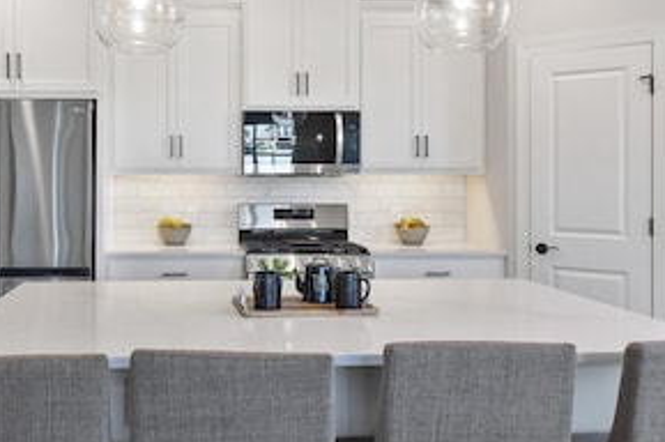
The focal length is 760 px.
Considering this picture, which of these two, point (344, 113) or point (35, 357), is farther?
point (344, 113)

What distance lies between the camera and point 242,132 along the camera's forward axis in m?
4.42

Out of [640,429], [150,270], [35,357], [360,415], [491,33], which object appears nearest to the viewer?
[35,357]

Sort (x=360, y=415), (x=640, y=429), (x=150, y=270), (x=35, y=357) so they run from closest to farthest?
(x=35, y=357) → (x=640, y=429) → (x=360, y=415) → (x=150, y=270)

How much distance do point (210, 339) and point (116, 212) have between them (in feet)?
9.71

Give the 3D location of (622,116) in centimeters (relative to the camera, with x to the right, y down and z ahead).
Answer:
(142, -53, 408)

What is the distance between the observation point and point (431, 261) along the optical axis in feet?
14.6

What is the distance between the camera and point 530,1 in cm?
433

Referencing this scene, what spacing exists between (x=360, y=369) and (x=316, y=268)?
17.2 inches

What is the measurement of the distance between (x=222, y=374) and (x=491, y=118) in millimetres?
3550

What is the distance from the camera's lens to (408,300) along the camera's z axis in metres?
2.56

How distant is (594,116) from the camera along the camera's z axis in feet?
13.6

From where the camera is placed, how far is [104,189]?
394 centimetres

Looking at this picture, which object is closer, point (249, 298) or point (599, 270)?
point (249, 298)

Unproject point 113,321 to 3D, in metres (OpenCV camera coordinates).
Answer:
(-0.62, 0.28, 2.07)

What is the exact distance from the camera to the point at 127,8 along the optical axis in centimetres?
228

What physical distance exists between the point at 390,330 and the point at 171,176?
114 inches

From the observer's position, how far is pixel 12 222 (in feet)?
12.2

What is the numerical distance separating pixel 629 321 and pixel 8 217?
2.87 m

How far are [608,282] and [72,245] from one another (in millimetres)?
2745

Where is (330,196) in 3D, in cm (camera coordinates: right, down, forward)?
(-3, -16, 486)

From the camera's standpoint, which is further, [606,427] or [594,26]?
[594,26]

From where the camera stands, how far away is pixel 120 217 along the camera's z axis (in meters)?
4.62
